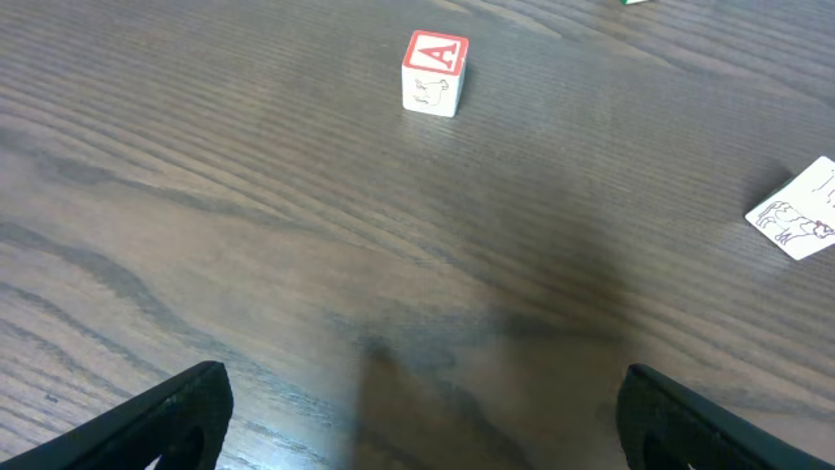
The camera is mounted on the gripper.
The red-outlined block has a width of 0.030 m.
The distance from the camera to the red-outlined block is 0.220 m.
